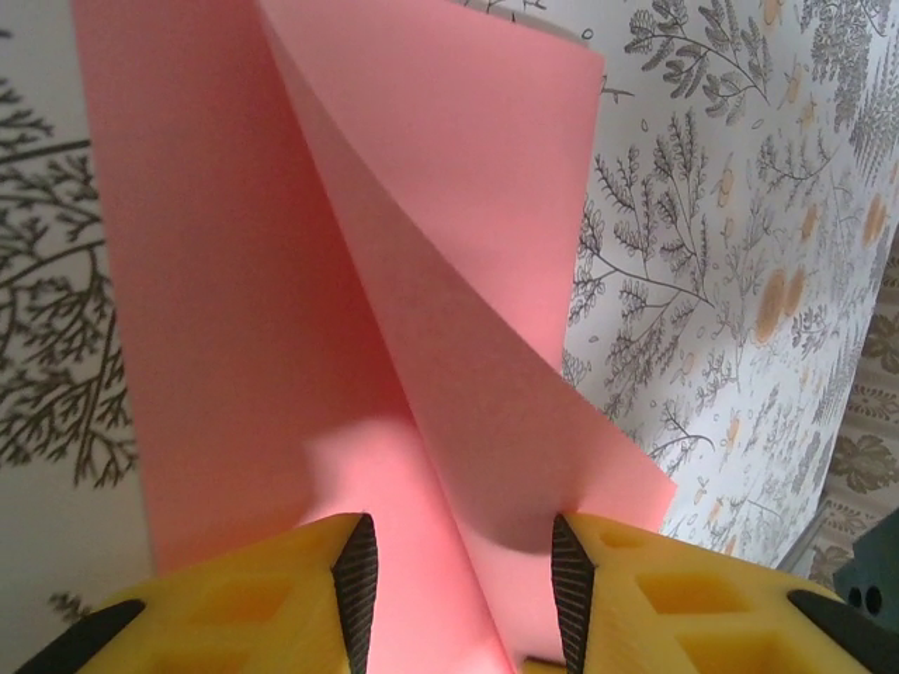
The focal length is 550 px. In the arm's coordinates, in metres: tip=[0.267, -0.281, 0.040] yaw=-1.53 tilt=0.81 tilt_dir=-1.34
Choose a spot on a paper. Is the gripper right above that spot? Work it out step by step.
Paper: at (295, 428)
Going straight down, the gripper lands at: (376, 484)
Error right in the picture ≈ -0.016 m
Error up in the picture ≈ 0.018 m
Picture right, in the arm's axes = (cos(yaw), sin(yaw)) = (cos(-1.53), sin(-1.53)) = (0.041, -0.999)
Picture up, in the arm's axes = (-sin(yaw), cos(yaw)) = (0.999, 0.041)
Move = error right × picture right + error up × picture up = -0.016 × (0.041, -0.999) + 0.018 × (0.999, 0.041) = (0.017, 0.017) m
Goal = tip + move = (0.267, -0.281) + (0.017, 0.017) = (0.284, -0.264) m
Length of the move = √(0.017² + 0.017²) = 0.024 m
Lined up (within 0.02 m)? 0.024 ≥ 0.02, so no
